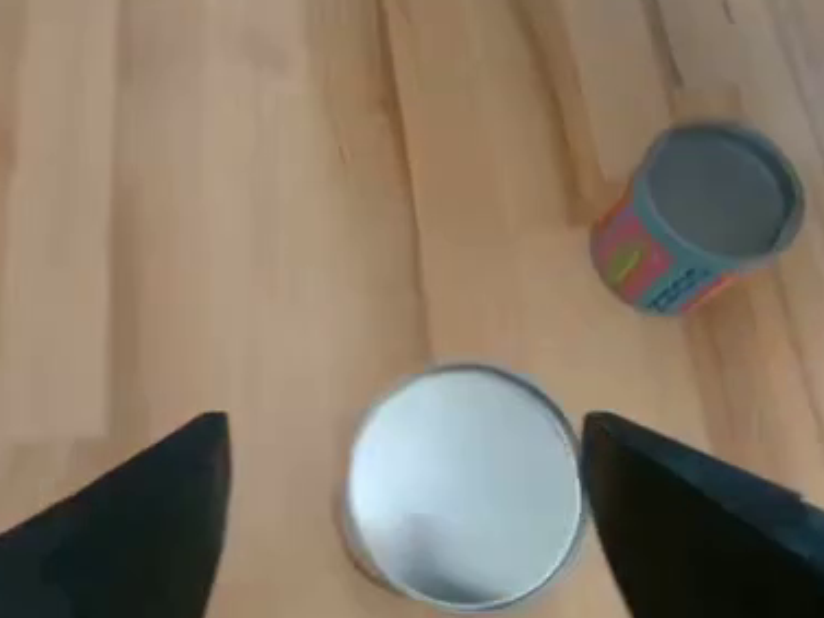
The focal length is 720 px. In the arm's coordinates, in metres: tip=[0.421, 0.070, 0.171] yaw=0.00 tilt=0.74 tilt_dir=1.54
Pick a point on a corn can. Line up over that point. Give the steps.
Corn can: pixel (464, 485)
Where the gripper would land: (374, 507)
Offset right in the picture ≈ 0.024 m
Offset up in the picture ≈ 0.006 m
Picture right, in the arm's axes = (cos(yaw), sin(yaw)) = (cos(0.00), sin(0.00)) = (1.000, 0.000)
Picture up, in the arm's axes = (-sin(yaw), cos(yaw)) = (0.000, 1.000)
Move = offset right * picture right + offset up * picture up = 0.024 * (1.000, 0.000) + 0.006 * (0.000, 1.000) = (0.024, 0.006) m
Goal = tip + move = (0.421, 0.070) + (0.024, 0.006) = (0.445, 0.076) m
Distance to move = sqrt(0.024^2 + 0.006^2) = 0.025 m
Lined up before moving (within 0.02 m)? 0.025 >= 0.02, so no
